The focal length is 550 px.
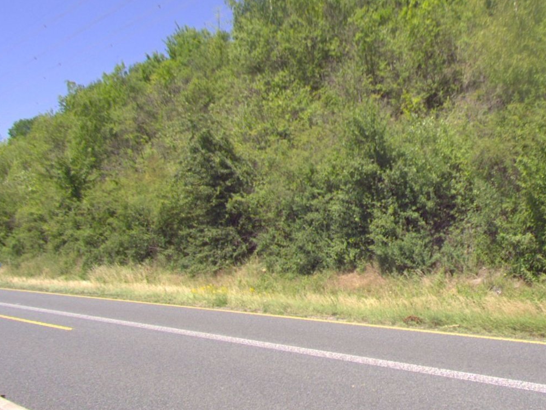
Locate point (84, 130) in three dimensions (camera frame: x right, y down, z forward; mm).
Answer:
(-11910, -4590, 37183)

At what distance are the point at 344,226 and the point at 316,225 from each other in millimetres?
1156

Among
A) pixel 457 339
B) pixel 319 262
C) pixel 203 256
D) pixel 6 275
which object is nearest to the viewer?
pixel 457 339

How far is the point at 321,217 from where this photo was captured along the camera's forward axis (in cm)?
1637

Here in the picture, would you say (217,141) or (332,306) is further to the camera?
(217,141)

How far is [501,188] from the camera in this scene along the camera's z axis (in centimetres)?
1448

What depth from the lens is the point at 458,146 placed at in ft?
49.2

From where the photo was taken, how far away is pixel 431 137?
14325mm

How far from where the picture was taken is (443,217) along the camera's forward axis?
47.3 ft

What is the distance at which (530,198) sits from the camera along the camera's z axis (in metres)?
12.1

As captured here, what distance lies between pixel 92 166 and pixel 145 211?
1472 centimetres

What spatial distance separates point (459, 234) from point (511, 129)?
2869 mm

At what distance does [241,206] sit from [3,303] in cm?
826

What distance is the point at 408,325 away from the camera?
408 inches

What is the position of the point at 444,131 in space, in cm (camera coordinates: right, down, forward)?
(487, -202, 1521)

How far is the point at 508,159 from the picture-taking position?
12.5m

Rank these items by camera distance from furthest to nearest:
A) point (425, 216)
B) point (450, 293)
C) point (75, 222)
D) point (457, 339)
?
point (75, 222)
point (425, 216)
point (450, 293)
point (457, 339)

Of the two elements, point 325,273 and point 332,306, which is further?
point 325,273

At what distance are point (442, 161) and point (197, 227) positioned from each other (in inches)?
381

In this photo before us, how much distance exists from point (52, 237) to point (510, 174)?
26.1m

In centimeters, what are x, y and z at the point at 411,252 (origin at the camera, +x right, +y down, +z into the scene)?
(364, 122, 1404)

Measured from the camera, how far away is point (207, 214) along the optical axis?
20561 mm

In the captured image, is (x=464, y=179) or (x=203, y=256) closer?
(x=464, y=179)
